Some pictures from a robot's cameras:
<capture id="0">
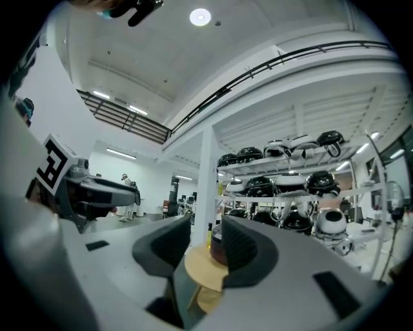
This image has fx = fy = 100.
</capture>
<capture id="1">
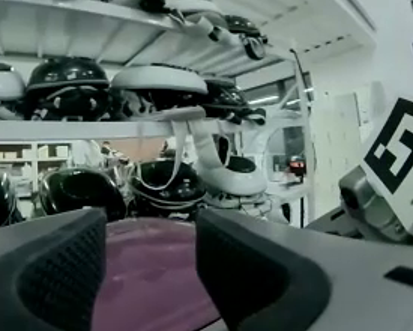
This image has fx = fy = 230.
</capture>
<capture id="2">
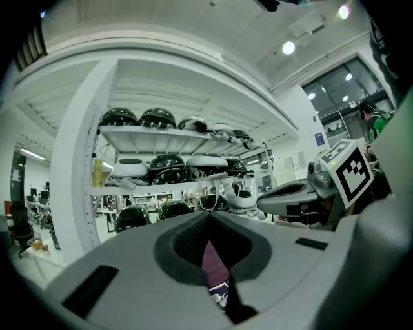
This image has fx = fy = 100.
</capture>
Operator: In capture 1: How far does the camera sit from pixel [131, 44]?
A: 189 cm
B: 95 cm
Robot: B: 95 cm
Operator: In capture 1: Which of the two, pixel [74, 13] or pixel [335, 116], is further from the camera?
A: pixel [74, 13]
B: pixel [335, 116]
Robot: B: pixel [335, 116]
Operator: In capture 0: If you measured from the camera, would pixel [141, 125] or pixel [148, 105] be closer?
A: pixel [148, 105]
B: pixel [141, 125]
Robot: B: pixel [141, 125]
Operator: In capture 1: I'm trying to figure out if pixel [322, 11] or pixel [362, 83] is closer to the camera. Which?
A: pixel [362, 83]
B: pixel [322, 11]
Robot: B: pixel [322, 11]
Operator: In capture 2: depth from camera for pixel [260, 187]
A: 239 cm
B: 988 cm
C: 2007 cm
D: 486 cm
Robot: D: 486 cm
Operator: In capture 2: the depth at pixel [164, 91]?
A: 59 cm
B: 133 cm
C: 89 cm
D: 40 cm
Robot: B: 133 cm
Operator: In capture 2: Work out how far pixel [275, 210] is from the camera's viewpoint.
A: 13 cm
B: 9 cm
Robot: A: 13 cm
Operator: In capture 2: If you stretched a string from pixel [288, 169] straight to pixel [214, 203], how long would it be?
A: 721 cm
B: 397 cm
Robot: B: 397 cm
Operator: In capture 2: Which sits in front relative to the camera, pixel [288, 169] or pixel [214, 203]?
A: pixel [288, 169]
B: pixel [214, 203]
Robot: B: pixel [214, 203]
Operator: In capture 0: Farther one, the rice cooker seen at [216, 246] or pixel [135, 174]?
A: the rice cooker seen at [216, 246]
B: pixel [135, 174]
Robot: B: pixel [135, 174]
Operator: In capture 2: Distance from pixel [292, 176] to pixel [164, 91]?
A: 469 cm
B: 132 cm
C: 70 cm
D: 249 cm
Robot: A: 469 cm
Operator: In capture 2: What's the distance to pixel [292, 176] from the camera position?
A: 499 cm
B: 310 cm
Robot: B: 310 cm
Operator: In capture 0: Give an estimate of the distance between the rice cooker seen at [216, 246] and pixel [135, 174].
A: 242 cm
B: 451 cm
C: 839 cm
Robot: B: 451 cm
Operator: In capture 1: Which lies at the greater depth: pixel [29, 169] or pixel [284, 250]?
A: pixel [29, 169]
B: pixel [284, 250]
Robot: A: pixel [29, 169]
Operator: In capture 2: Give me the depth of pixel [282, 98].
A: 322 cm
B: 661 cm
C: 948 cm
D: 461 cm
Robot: A: 322 cm
